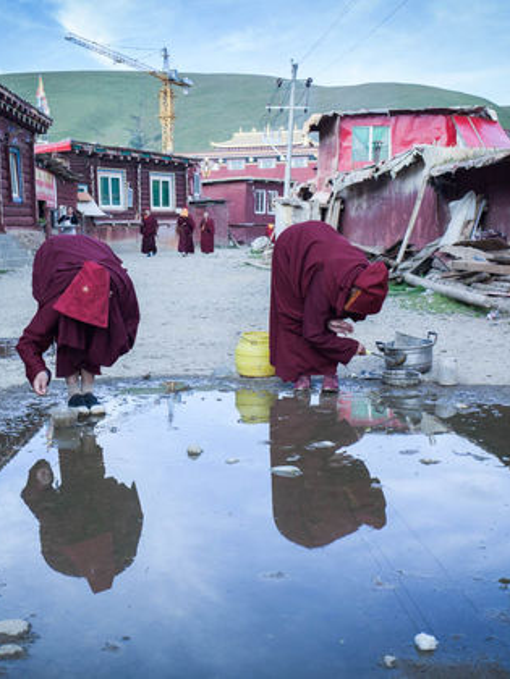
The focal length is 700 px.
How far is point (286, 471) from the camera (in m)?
3.088
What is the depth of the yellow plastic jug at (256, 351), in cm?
493.0
